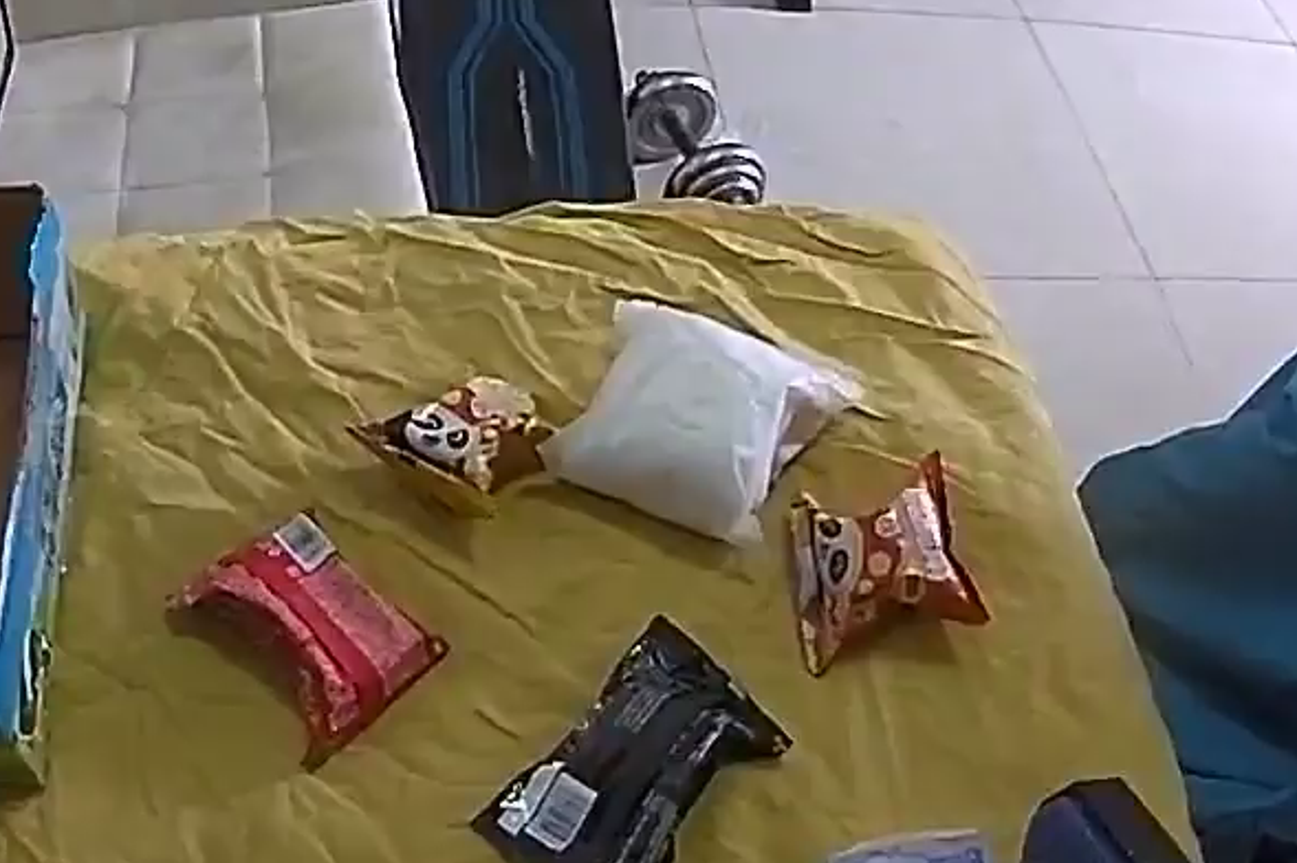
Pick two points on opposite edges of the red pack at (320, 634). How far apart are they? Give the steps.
True span ≈ 9.6 cm
Opposite edges: (241, 546), (386, 709)
Apparent span = √((386 - 241)² + (709 - 546)²) = 218 px
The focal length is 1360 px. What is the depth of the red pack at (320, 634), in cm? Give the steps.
Distance from the camera = focal length × true span / apparent span = 1360 × 9.6 / 218 = 59.9 cm
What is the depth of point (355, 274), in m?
0.711
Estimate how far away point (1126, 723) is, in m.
0.551
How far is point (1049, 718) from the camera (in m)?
0.549
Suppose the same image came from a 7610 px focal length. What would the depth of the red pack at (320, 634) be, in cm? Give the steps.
Distance from the camera = focal length × true span / apparent span = 7610 × 9.6 / 218 = 335.1 cm
